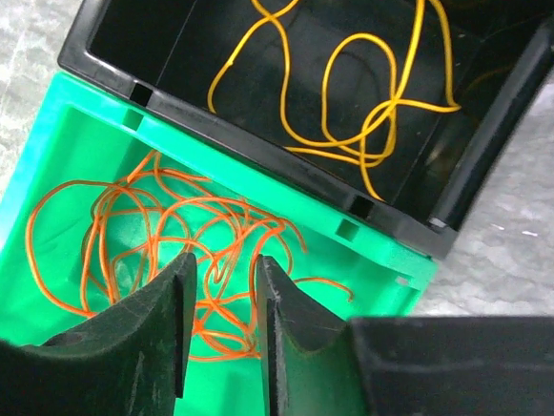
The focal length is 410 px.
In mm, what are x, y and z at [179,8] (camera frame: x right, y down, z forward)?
(-48, -99, 202)

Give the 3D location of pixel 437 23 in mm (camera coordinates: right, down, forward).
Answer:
(80, -93, 217)

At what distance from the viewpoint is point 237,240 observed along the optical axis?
22.7cm

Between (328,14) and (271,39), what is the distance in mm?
31

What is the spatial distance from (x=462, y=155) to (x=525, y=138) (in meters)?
0.067

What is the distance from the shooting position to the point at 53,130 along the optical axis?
0.149 meters

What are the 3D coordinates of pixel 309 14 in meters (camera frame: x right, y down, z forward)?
(0.016, -0.100, 0.217)

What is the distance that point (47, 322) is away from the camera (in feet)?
0.622

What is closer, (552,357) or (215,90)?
(552,357)

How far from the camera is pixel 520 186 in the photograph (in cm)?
22.9

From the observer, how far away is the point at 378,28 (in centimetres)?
21.6

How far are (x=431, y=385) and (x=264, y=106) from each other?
20.2 cm

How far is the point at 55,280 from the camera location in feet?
0.691

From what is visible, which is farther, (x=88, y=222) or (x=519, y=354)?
(x=88, y=222)

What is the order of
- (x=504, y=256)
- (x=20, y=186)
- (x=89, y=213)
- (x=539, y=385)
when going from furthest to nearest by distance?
(x=504, y=256) > (x=89, y=213) > (x=20, y=186) > (x=539, y=385)

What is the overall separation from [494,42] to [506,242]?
0.338 ft

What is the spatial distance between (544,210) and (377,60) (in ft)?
0.392

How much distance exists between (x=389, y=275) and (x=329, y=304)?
0.167 ft

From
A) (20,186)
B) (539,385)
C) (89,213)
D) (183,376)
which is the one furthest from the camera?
(89,213)

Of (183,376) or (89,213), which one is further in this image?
(89,213)

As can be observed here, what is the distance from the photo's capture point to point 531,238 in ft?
0.761

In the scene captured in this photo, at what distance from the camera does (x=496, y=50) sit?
201 millimetres

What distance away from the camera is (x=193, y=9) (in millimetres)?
217
